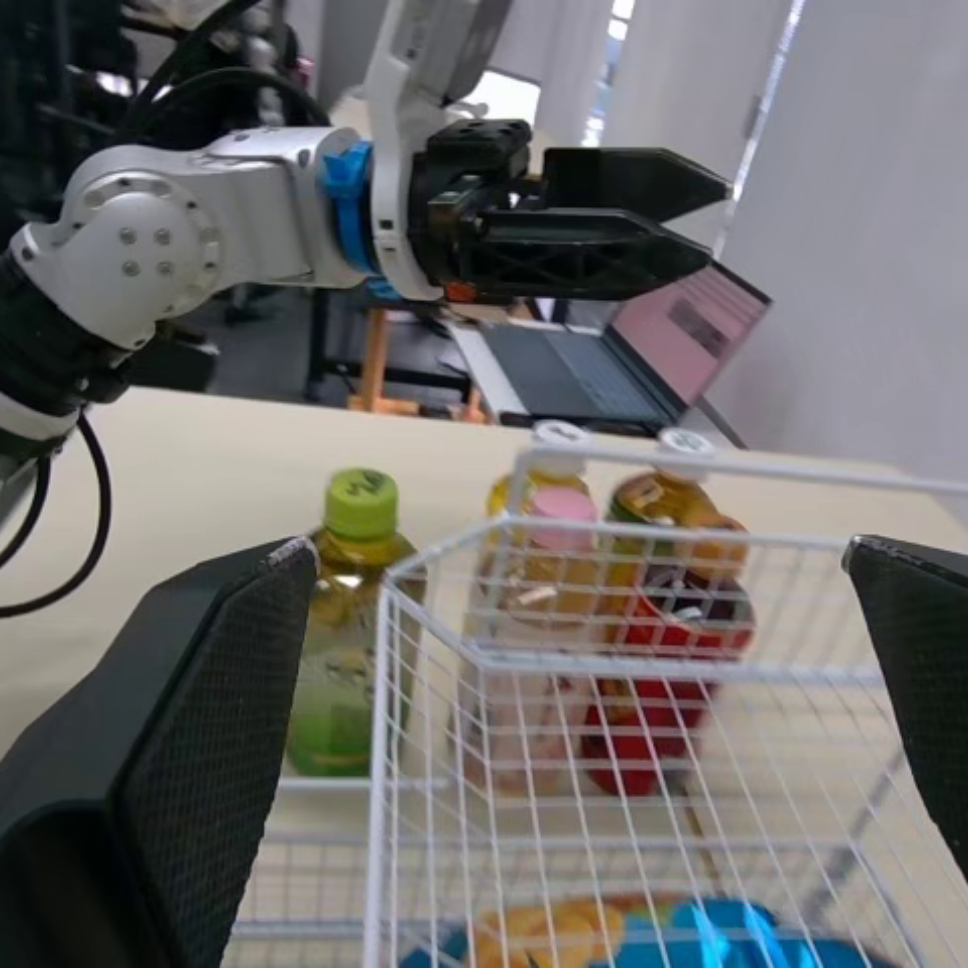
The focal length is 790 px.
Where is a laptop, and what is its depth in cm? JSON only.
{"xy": [630, 378], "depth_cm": 120.3}
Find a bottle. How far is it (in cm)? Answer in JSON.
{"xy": [359, 543], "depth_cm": 31.8}
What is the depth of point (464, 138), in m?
0.263
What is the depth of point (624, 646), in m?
0.335
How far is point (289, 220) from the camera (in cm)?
28.6
